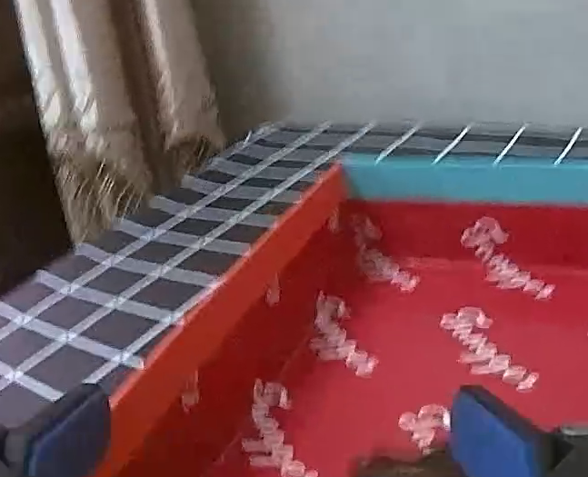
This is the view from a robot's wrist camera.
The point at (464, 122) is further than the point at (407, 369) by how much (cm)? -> 30.3
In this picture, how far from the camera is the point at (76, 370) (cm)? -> 32.3
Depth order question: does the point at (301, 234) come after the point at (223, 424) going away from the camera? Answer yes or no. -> yes
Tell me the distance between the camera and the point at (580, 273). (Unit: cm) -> 31.5
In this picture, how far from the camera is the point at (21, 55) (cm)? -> 71.9
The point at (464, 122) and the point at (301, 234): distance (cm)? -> 32.7
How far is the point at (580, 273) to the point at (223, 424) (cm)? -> 18.9
